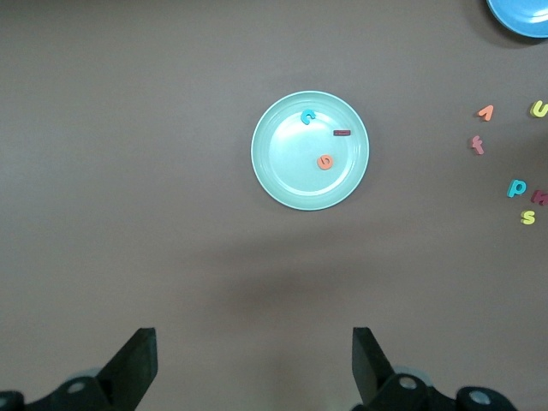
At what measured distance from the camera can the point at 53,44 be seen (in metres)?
0.561

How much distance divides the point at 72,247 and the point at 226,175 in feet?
1.050

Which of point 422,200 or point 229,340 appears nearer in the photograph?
point 422,200

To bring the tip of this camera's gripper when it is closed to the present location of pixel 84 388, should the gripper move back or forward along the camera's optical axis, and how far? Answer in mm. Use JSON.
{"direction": "back", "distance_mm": 62}

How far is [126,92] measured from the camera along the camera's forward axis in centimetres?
57.0

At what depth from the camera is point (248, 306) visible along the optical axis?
0.621m

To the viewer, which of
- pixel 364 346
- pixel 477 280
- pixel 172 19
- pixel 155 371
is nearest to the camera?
pixel 364 346

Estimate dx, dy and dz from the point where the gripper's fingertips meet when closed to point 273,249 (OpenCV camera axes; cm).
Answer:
(0.5, 1.1, 44.1)

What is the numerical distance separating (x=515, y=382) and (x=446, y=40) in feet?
2.112

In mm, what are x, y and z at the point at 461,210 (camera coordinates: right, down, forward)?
(330, 2, 588)

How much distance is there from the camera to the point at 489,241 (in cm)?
59.5

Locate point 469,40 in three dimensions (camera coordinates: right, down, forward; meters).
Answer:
(0.321, -0.281, 0.547)

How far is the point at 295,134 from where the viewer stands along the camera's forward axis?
569 millimetres

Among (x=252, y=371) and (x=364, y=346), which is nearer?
(x=364, y=346)

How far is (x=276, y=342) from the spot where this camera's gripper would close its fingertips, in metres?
0.503

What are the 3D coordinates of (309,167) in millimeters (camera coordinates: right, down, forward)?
(57, -73, 576)

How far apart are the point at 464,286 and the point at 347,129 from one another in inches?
14.23

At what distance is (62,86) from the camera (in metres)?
0.571

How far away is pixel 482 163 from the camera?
0.576m

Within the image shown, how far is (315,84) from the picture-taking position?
0.562m

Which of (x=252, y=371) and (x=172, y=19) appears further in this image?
(x=252, y=371)

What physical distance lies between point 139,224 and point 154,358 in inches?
19.41

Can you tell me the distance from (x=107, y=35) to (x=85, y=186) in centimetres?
26.2

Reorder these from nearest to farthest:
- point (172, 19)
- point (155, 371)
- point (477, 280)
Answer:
point (155, 371) < point (172, 19) < point (477, 280)

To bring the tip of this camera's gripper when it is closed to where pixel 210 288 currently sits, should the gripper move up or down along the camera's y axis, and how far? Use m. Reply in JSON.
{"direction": "down", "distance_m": 0.086}

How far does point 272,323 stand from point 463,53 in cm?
57.9

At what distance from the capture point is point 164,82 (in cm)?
56.6
